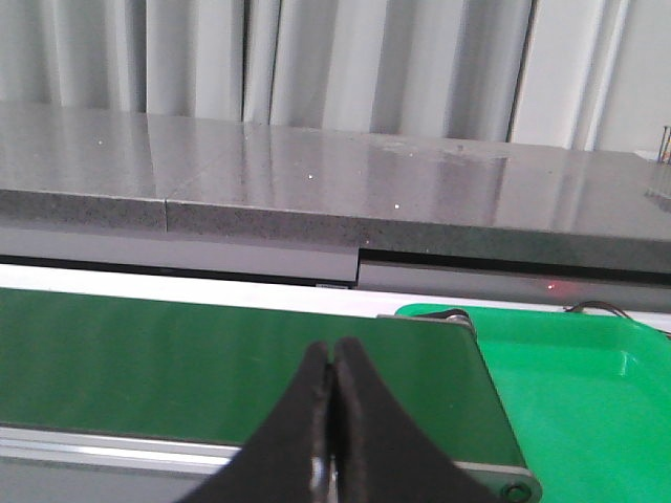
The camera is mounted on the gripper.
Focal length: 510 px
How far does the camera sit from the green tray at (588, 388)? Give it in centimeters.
I'd say 46.8 cm.

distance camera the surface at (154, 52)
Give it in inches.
The surface at (154, 52) sits about 43.1 in away.

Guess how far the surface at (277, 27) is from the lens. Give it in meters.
I'd say 1.073 m.

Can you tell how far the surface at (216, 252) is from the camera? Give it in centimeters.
It's roughly 60.6 cm from the lens.

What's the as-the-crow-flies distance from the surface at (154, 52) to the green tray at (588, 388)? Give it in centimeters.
Roughly 101.6 cm.

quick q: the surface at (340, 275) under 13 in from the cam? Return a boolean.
False

